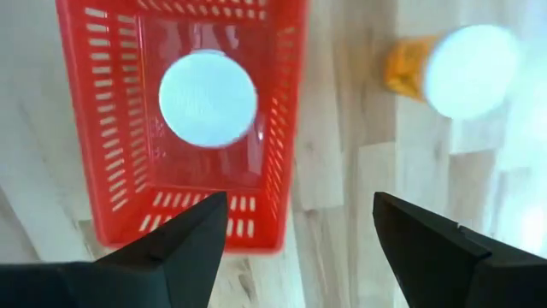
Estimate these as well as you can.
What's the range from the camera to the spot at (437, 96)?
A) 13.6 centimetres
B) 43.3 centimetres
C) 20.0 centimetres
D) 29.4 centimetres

A)

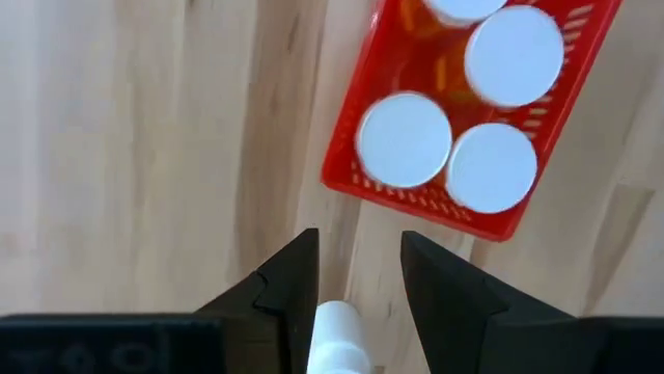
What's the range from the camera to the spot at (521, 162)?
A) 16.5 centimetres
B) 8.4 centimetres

A)

